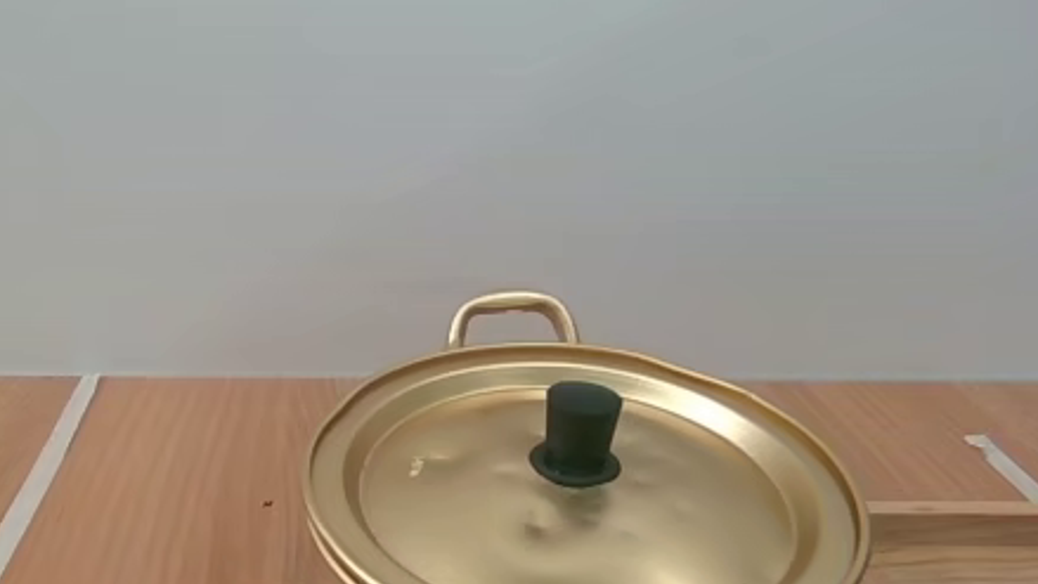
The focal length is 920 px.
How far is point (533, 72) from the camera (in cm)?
41.8
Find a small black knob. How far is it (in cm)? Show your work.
Position in the image: (575, 457)
Edges: (575, 381), (575, 485)
Apparent size = 485 - 381 = 104 px
True size ≈ 3.1 cm
Depth = focal length · true size / apparent size = 920 · 3.1 / 104 = 27.4 cm
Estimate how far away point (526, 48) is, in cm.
41.3
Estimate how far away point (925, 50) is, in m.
0.415
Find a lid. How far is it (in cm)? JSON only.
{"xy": [549, 502], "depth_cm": 26.6}
